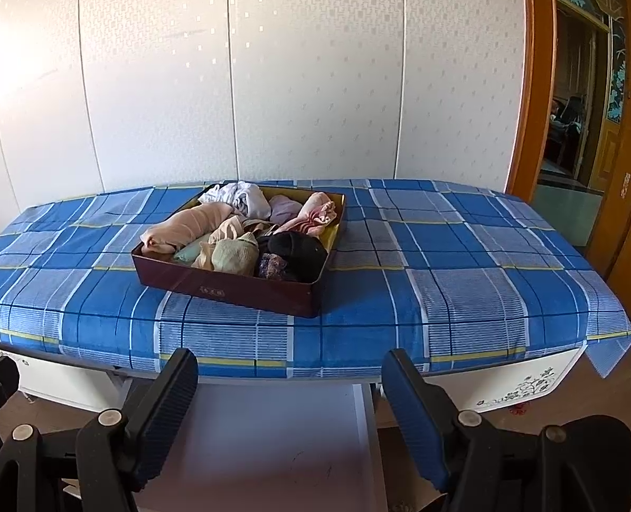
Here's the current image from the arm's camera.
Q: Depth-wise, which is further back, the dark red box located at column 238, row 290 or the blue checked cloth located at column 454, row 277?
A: the blue checked cloth
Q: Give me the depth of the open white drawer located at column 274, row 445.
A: 51.1 cm
